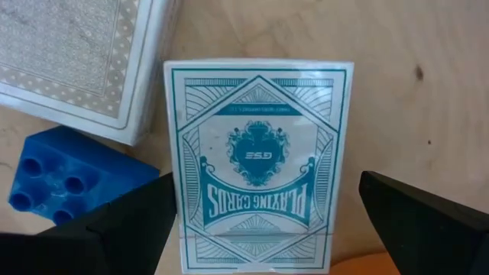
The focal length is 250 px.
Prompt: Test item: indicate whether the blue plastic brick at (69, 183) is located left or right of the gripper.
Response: left

